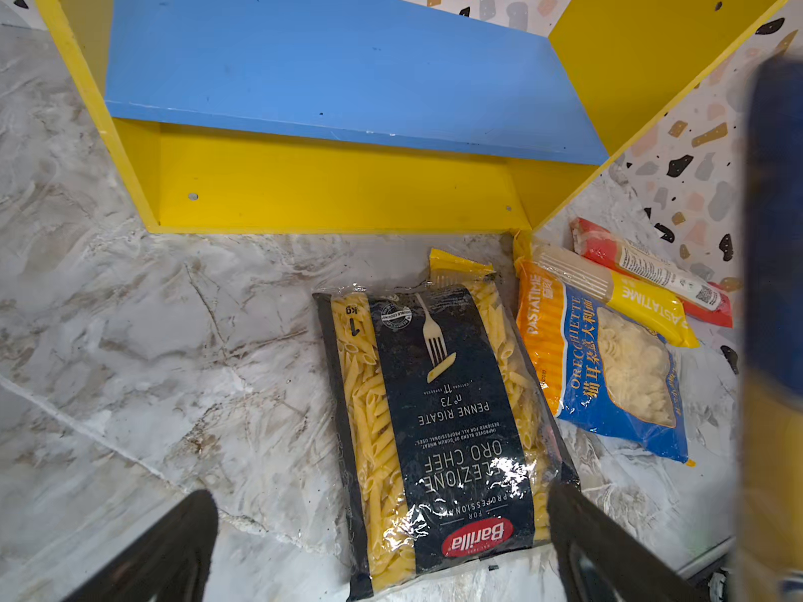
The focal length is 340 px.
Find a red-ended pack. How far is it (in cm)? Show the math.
Pixel: (703, 297)
Edge pixels: (573, 234), (731, 314)
Size in the image = sqrt((731 - 573)^2 + (314 - 234)^2) = 177 px
Real size: about 29.0 cm
Distance from the camera = focal length * real size / size in the image = 340 * 29.0 / 177 = 55.7 cm
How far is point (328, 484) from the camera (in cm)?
31.7
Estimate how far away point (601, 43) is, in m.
0.40
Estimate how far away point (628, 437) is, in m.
0.40
